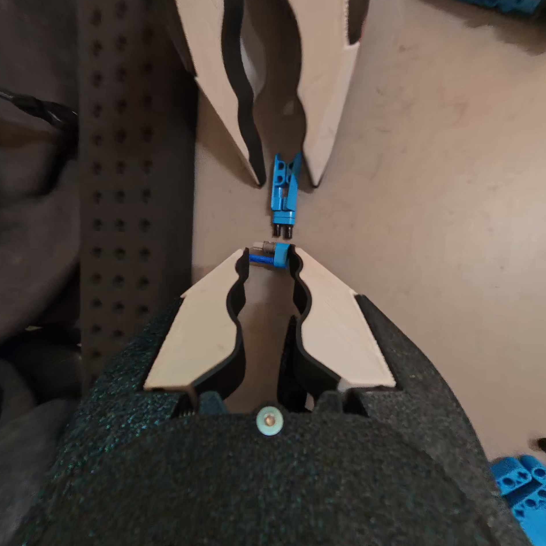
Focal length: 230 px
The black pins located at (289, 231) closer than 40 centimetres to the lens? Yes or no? Yes.
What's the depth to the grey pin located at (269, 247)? 14.5 centimetres.
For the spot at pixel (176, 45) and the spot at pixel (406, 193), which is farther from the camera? The spot at pixel (406, 193).
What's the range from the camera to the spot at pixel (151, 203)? 16.7 centimetres.
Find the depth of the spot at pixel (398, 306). 14.2 centimetres.
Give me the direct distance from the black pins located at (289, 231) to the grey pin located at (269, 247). 1.9 centimetres.
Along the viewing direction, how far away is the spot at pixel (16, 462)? 16.0 centimetres.
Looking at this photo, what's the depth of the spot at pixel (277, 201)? 15.0 centimetres.
